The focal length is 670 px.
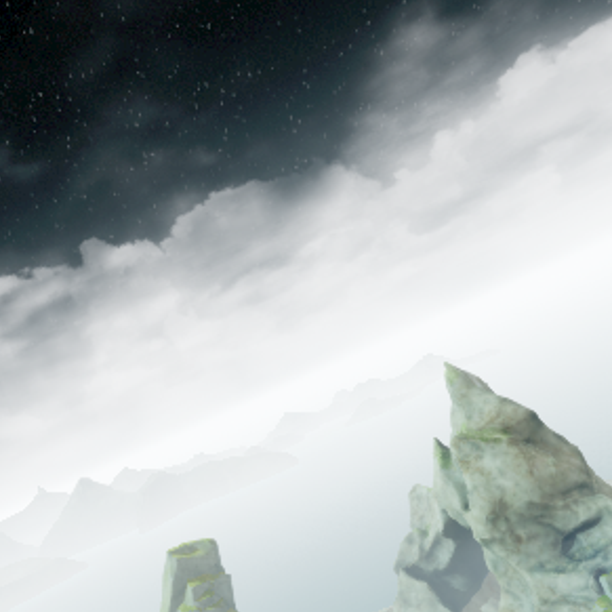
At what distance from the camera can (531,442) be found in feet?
230

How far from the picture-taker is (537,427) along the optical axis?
7051 cm

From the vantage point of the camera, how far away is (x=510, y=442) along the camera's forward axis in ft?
225

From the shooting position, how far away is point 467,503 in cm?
7041

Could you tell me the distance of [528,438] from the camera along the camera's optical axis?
230 feet

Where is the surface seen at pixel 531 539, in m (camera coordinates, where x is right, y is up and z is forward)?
(21.48, -23.40, 66.33)

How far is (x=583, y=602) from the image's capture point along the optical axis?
60659 millimetres

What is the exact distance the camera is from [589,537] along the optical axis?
65814 millimetres

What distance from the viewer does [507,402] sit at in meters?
70.7

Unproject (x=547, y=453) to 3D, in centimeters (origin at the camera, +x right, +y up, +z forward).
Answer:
(2331, -1533, 6873)

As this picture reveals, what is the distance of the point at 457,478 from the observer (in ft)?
241
